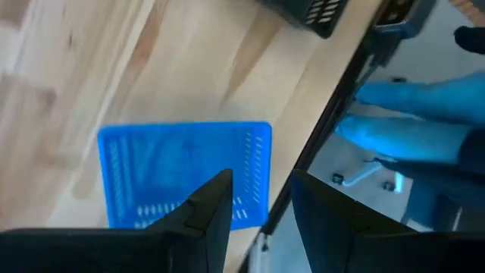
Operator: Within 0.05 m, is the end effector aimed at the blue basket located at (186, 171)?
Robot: No.
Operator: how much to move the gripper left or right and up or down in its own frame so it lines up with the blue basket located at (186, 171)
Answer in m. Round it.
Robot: Left: 0.08 m, then down: 0.08 m.
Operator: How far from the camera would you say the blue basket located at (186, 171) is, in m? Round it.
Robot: About 0.28 m.
